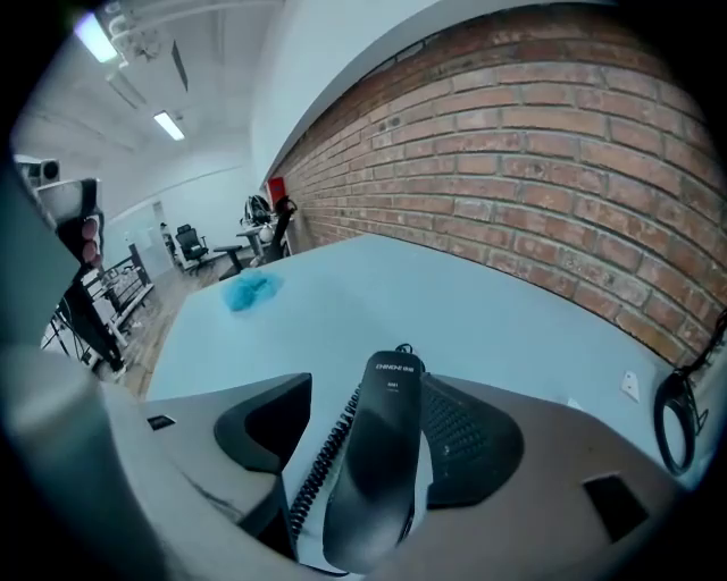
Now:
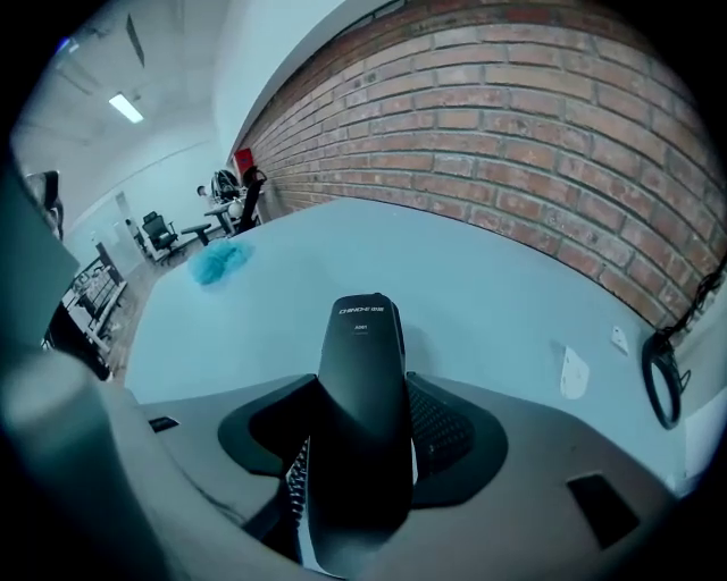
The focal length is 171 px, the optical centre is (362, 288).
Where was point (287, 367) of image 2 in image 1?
hidden
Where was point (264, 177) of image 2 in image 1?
[294, 207]
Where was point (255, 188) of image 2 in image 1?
[285, 216]
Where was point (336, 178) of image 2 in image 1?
[362, 215]
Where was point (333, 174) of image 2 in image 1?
[359, 211]
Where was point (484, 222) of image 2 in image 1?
[502, 265]
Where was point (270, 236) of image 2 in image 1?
[299, 269]
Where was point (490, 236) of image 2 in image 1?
[507, 279]
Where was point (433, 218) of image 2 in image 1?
[452, 259]
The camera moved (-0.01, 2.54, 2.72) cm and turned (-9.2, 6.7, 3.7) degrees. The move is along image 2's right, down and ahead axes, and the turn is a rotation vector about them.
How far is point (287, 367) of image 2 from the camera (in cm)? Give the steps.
In image 1: hidden, so can't triangulate
Depth ~ 16.4 cm
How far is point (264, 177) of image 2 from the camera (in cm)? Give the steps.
In image 1: (294, 207)
Lens distortion: too large to triangulate
Depth ~ 121.3 cm
